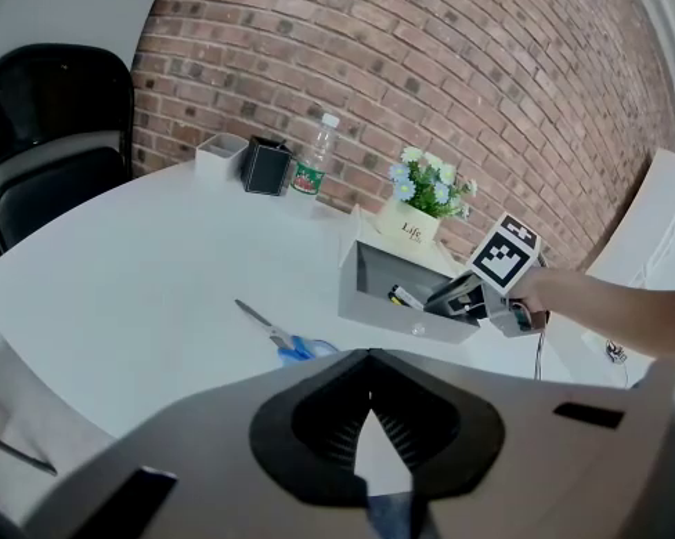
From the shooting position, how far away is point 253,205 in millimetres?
430

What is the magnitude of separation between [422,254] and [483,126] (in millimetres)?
459

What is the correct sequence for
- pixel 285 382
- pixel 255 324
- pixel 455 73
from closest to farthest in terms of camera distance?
pixel 285 382 → pixel 255 324 → pixel 455 73

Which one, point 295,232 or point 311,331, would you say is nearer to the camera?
point 311,331

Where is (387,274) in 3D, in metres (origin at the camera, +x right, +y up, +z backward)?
(0.102, -0.011, -0.415)

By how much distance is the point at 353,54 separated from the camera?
0.358m

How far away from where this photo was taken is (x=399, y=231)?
37.4 cm

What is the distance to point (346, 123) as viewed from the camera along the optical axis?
0.470 m

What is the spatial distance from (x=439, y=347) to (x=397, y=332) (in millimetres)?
83

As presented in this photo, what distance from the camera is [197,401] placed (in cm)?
6.1

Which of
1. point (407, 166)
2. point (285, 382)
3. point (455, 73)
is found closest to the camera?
point (285, 382)

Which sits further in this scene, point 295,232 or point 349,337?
point 295,232

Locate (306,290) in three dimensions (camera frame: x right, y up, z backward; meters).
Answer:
(-0.046, -0.032, -0.311)

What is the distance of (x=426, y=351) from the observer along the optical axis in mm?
305

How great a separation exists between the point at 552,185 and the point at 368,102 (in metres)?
0.756

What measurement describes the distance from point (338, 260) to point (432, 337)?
0.722 feet

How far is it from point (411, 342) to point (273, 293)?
0.218 metres

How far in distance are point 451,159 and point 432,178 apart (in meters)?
0.303

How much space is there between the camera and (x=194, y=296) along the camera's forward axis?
0.228 metres

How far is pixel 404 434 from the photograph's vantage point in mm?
82

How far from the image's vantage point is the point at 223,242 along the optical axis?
31.3cm

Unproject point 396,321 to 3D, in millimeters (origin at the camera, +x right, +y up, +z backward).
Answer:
(84, -77, -296)

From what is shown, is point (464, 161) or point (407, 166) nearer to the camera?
point (407, 166)
